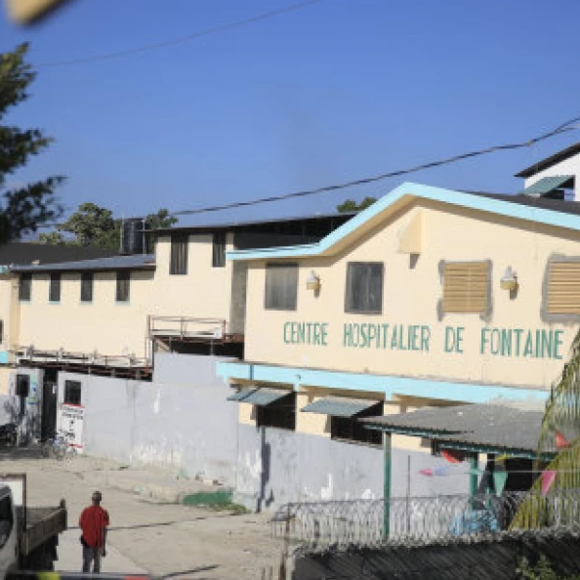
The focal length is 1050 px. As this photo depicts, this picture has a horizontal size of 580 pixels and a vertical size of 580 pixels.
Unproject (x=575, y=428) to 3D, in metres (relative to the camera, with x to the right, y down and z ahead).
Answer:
(3.27, 1.58, 12.02)

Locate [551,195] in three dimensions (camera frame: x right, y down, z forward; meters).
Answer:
(7.86, -2.84, 31.71)

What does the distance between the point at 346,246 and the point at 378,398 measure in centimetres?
375

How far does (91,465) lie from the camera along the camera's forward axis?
3297 centimetres

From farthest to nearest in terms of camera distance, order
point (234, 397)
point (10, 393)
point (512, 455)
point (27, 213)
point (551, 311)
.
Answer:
point (10, 393), point (234, 397), point (551, 311), point (512, 455), point (27, 213)

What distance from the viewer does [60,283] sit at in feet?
133

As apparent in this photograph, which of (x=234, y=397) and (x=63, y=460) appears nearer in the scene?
(x=234, y=397)

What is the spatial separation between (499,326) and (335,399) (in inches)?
180

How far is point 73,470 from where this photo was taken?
3213 centimetres

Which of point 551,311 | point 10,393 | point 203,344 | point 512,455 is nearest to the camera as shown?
point 512,455

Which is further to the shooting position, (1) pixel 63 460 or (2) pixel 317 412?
(1) pixel 63 460

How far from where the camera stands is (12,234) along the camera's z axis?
23.7 ft

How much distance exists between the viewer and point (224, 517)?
24.6 metres

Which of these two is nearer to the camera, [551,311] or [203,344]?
[551,311]

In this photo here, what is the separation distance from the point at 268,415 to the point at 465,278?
737cm

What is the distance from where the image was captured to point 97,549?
16.4 metres

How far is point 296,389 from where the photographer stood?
24.6 metres

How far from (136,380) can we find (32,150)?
26789mm

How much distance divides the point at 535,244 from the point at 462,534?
34.8ft

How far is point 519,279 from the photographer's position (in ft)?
66.4

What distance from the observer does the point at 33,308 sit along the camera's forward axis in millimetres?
42066

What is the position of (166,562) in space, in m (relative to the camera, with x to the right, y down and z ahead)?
(-2.30, 5.08, 19.47)

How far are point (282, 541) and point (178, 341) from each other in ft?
48.6
